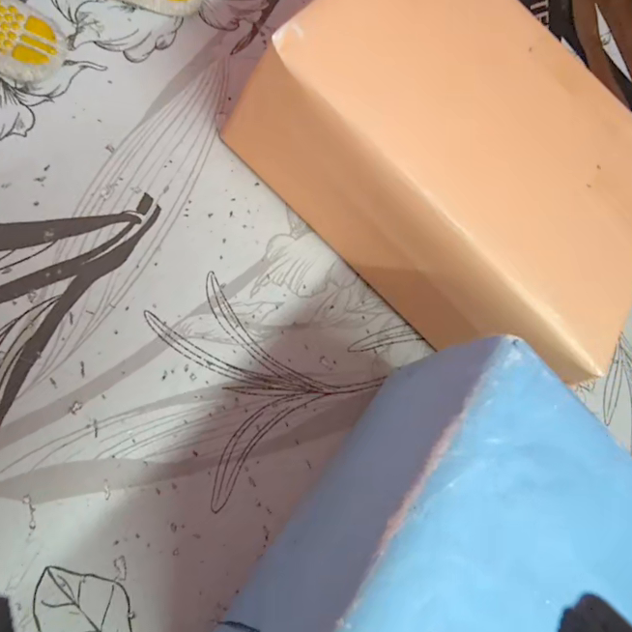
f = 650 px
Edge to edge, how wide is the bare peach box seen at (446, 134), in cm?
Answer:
Approximately 16.6 cm.
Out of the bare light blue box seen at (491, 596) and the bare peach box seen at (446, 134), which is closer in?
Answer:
The bare light blue box.
